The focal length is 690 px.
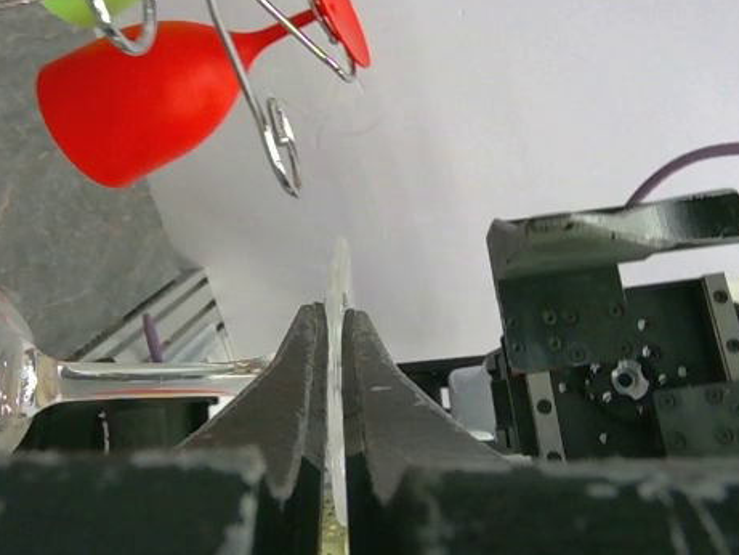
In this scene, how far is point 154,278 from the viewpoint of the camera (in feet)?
2.419

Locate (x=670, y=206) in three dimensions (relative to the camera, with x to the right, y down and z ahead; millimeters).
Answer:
(114, -27, 263)

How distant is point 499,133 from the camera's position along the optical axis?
688 mm

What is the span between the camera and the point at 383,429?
0.085 m

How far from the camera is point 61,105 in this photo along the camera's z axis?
1.169 ft

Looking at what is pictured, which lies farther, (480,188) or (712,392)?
(480,188)

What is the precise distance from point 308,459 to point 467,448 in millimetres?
18

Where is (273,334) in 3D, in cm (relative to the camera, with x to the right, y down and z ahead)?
(-11.6, 6.8, 83.8)

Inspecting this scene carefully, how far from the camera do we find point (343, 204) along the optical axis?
755mm

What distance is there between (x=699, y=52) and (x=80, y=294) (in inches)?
23.55

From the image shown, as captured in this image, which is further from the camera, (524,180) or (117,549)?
(524,180)

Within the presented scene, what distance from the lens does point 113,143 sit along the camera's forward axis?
0.367 metres

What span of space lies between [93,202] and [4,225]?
0.118 meters

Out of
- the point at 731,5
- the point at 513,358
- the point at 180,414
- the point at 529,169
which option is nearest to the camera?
the point at 513,358

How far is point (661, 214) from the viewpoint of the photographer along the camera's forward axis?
258 mm

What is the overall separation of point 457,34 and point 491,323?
307mm

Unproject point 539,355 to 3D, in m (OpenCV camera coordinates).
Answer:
(0.067, 0.030, 0.277)

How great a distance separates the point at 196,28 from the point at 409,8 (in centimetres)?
34.6

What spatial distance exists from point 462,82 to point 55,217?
15.88 inches

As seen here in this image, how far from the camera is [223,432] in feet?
0.279

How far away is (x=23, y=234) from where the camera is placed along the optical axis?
567 millimetres

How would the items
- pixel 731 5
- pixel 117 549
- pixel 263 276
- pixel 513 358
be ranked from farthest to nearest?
pixel 263 276 → pixel 731 5 → pixel 513 358 → pixel 117 549

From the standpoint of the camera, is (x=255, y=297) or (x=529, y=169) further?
(x=255, y=297)
